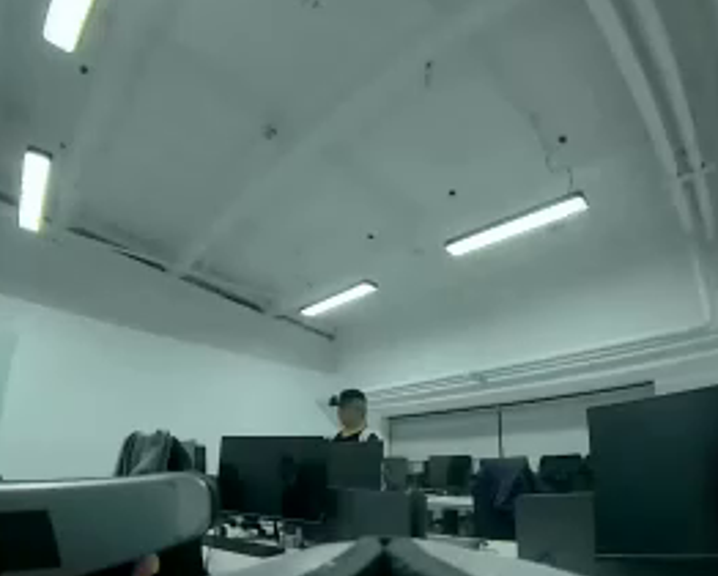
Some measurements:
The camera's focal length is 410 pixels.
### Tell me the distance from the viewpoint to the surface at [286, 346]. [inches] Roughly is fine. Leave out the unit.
240

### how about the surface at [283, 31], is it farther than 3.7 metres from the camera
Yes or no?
no

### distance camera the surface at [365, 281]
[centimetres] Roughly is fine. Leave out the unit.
434

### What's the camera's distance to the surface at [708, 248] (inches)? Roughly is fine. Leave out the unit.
116

